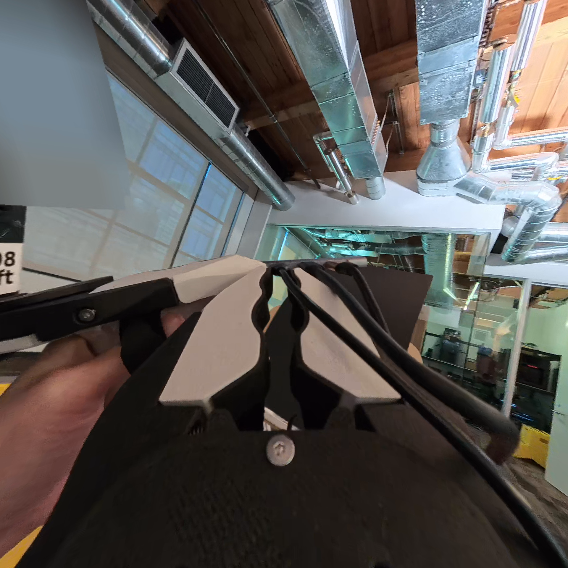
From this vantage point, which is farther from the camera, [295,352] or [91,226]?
[91,226]

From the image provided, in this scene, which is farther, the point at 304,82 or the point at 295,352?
the point at 304,82

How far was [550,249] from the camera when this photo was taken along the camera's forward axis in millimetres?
2611

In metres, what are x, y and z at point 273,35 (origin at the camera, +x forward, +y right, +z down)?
(2.190, -0.094, -2.288)

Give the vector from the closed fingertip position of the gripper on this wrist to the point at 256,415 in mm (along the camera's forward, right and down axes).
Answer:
(132, -30, 160)

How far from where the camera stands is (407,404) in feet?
0.209

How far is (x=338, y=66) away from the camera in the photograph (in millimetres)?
1614

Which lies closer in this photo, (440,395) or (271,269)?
(440,395)

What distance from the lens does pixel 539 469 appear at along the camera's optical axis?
350.9 cm

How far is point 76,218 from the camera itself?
2339 millimetres

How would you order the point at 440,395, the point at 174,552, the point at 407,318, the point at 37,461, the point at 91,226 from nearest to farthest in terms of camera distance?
1. the point at 174,552
2. the point at 440,395
3. the point at 37,461
4. the point at 407,318
5. the point at 91,226

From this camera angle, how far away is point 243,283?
11.2cm

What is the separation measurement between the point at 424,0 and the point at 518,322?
342.2 cm

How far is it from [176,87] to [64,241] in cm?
176.8

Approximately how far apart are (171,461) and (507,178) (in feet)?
11.132

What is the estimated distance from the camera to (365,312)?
8.7 centimetres

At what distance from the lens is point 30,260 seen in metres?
2.138

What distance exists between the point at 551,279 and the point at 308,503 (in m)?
4.360

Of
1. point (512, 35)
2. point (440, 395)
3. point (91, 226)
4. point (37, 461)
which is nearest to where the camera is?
point (440, 395)

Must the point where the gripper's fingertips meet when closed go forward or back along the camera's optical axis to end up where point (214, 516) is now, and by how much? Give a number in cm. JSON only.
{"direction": "back", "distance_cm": 10.4}

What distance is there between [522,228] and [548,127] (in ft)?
3.146

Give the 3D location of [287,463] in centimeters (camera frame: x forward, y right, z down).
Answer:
(5.0, 0.1, 3.8)

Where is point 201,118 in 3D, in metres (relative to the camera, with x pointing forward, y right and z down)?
(2.358, -0.812, -1.640)

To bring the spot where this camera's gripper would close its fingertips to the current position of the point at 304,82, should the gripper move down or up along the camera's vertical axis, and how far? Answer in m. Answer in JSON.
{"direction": "up", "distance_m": 2.101}

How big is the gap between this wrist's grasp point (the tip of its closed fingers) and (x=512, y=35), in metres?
2.231

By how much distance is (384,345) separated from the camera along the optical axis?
0.244ft

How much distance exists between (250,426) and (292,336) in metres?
0.272
